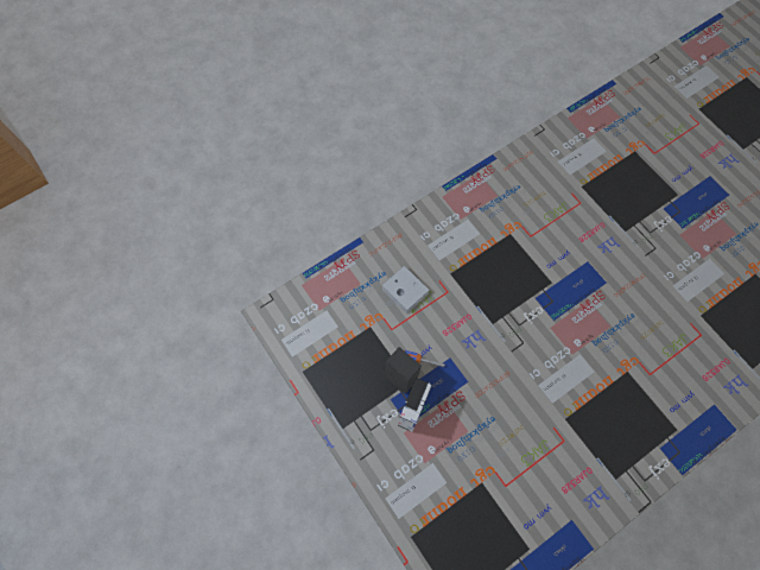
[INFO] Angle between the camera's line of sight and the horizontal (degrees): 69
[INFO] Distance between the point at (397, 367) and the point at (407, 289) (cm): 22.6
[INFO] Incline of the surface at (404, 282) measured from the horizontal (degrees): 1
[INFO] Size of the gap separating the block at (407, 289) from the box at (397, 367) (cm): 11.0
